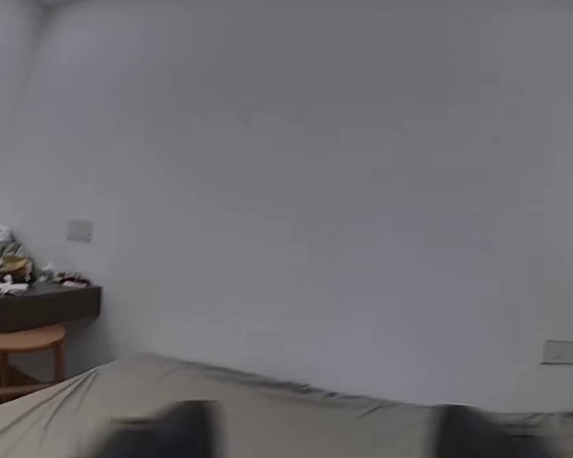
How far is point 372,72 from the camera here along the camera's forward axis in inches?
56.37

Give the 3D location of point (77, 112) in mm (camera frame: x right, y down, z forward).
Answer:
(-1134, -624, 1844)

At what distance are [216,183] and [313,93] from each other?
0.54 meters

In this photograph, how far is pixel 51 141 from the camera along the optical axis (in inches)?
74.32

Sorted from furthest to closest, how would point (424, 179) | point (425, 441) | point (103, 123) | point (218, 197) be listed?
point (103, 123)
point (218, 197)
point (424, 179)
point (425, 441)

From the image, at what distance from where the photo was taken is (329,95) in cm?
147.3

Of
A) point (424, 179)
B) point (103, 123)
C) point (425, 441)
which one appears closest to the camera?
point (425, 441)

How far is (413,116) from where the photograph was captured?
1380mm

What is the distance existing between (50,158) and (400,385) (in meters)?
2.06

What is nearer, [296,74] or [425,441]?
[425,441]

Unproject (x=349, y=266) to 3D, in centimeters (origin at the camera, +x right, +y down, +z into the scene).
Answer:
(23.3, 14.0, 141.3)

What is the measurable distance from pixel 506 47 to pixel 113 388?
1.98m

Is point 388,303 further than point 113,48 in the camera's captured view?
No

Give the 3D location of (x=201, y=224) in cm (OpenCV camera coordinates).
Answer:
(-35.7, -1.9, 158.8)

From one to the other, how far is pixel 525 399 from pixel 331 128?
1.31 metres

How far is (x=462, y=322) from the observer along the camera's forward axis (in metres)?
1.29

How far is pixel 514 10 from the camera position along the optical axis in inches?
50.44

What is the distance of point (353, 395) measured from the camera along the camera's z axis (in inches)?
54.27

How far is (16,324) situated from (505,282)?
184.8 cm

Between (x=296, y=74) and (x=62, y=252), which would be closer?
(x=296, y=74)

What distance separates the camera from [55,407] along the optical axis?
3.148 feet

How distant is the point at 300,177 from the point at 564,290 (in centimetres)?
111.7

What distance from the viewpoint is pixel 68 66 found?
1.91 meters
